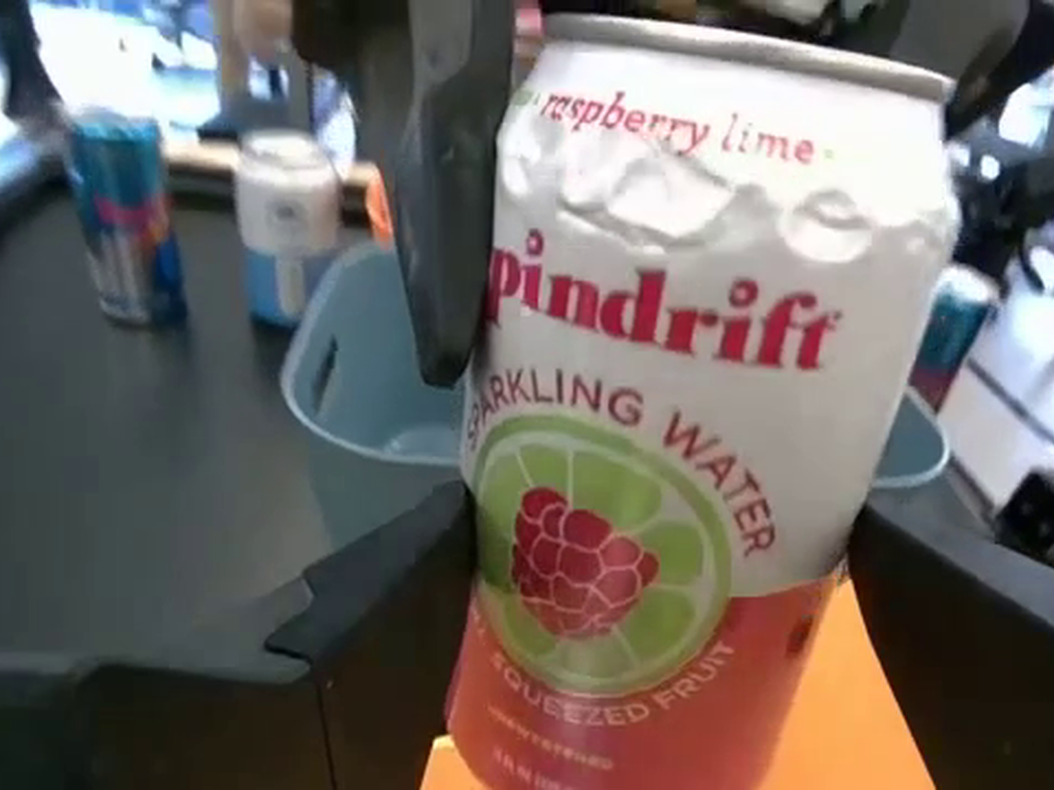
To get to the blue bin seen at column 378, row 418, does the soda can seen at column 115, row 141 need to travel up or down in the frame?

down

In the photo, is the soda can seen at column 115, row 141 further right or further left than the blue bin seen at column 378, row 418?

left

quick one: does the raspberry lime can seen at column 725, row 209 move right or left to get to the soda can seen at column 115, row 141?

left

